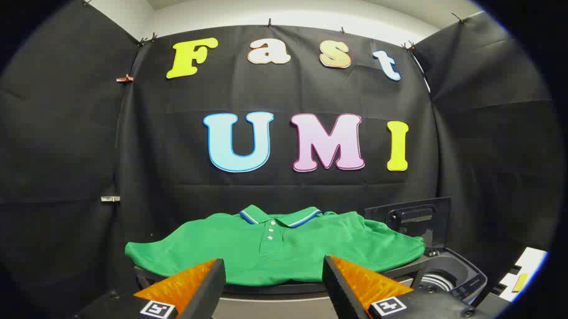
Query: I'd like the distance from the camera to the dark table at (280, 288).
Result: 0.202 m.
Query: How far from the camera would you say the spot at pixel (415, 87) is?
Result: 1.120 m.
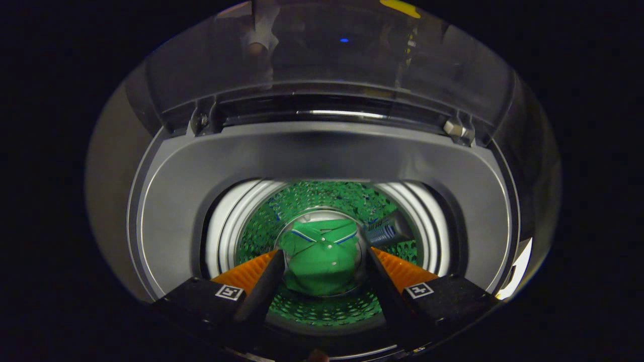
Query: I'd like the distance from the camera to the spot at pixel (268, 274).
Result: 0.105 m.
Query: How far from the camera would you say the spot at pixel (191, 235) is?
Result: 0.122 m.
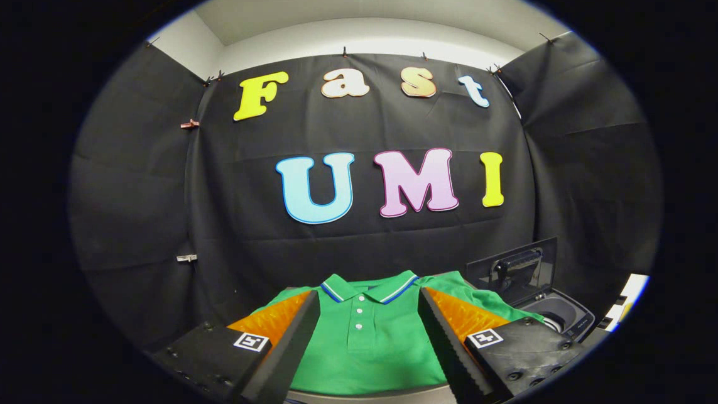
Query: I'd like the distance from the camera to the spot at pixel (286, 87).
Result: 0.880 m.
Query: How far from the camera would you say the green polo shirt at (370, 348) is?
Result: 0.191 m.
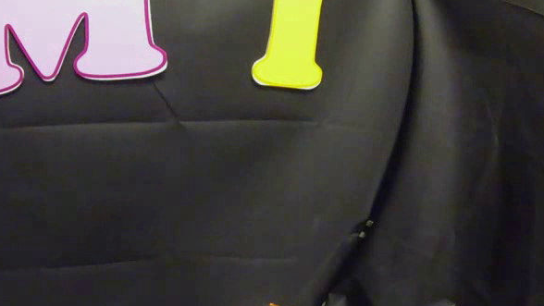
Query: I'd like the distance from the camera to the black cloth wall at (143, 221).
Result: 0.577 m.
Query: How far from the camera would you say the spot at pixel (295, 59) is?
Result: 0.617 m.
